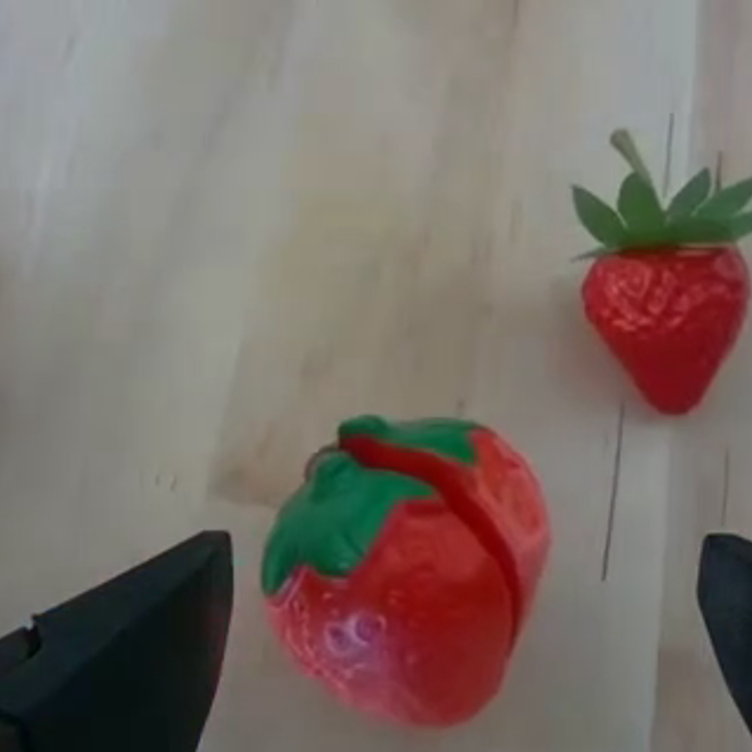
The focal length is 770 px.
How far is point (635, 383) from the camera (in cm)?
15.7
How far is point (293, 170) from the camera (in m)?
0.161
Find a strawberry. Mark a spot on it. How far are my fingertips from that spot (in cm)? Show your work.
Where the fingertips would meet: pixel (471, 568), depth ≈ 11.0 cm
Strawberry: pixel (411, 531), depth ≈ 10.5 cm
Ahead = object depth − fingertip depth = 10.5 − 11.0 = -0.5 cm
Right of the fingertips ≈ -0.9 cm
Down from the fingertips ≈ -0.6 cm
Total distance = √(ahead² + right² + down²) = √((-0.5)² + (-0.9)² + (-0.6)²) = 1.2 cm
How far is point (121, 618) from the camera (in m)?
0.076
